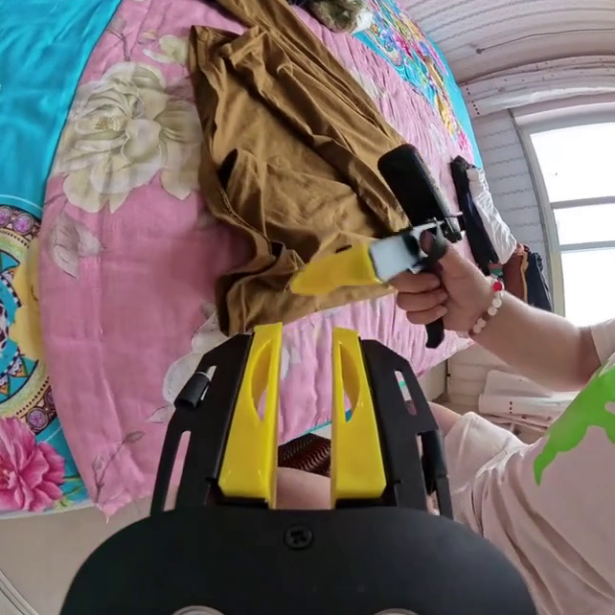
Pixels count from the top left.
So how far away from us is the spot at (x=245, y=129) in this picture?
Answer: 10.9 inches.
From the viewpoint of this shot, is the spot at (x=496, y=452) under 8 inches away?
Answer: no
Checking: how far is the spot at (x=212, y=480) from my camera right now?
Answer: The spot at (x=212, y=480) sits about 2.3 inches away.
What distance separates the spot at (x=430, y=306) from the camera?
Answer: Somewhere near 10.2 inches.
